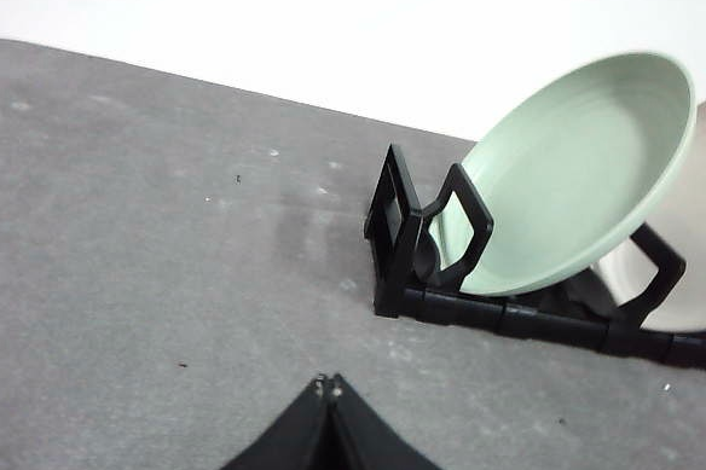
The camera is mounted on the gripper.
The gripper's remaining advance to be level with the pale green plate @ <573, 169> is 28.3 centimeters.
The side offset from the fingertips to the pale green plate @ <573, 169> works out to 17.0 centimeters to the right.
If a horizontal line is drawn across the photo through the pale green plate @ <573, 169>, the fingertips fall below it.
